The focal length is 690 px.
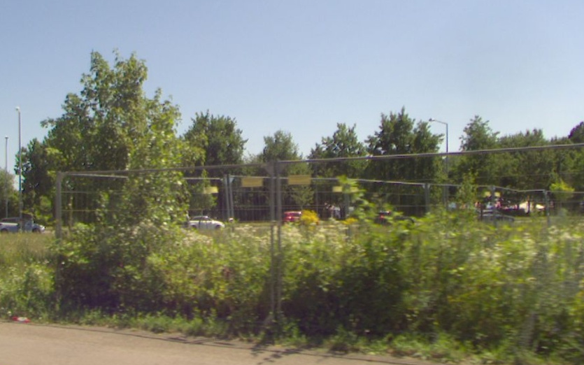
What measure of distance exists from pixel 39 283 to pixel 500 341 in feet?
21.0

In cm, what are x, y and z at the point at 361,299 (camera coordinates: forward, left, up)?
(769, -73, -123)

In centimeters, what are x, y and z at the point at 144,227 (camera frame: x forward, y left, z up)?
(908, 200, -58)

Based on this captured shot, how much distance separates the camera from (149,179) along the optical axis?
951 cm

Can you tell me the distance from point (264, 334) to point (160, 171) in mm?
2532

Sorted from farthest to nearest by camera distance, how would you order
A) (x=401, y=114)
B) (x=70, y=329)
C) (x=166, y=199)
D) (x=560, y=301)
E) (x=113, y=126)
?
(x=401, y=114), (x=113, y=126), (x=166, y=199), (x=70, y=329), (x=560, y=301)

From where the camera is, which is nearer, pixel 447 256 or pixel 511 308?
pixel 511 308

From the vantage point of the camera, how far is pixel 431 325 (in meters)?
7.53

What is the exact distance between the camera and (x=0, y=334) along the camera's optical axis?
7.85 metres

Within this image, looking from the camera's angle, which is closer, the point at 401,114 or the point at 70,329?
the point at 70,329

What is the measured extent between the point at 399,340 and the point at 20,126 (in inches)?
1990

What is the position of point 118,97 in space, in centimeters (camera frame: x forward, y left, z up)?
(1683, 435, 206)

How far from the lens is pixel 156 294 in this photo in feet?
28.8

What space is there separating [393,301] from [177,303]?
275cm

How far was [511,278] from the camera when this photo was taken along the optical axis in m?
7.24

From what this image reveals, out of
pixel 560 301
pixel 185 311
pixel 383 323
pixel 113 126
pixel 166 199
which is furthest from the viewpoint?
pixel 113 126

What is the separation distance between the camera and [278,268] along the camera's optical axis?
803cm

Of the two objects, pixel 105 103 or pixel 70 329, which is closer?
pixel 70 329

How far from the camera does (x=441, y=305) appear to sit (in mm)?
7565

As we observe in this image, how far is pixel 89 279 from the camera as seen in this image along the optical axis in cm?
952

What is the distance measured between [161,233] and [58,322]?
179 cm

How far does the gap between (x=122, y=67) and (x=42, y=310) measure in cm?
888

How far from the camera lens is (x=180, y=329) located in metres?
8.00
